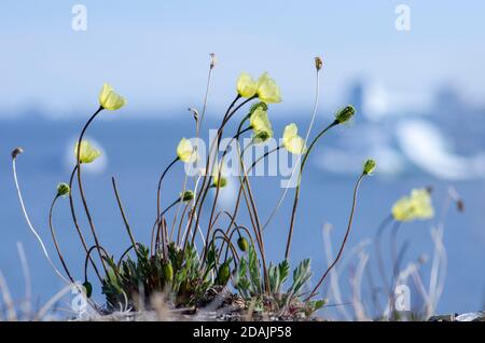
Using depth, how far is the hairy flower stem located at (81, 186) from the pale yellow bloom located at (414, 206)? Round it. Roughly 0.24 m.
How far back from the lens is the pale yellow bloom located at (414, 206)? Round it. Roughly 0.91 m.
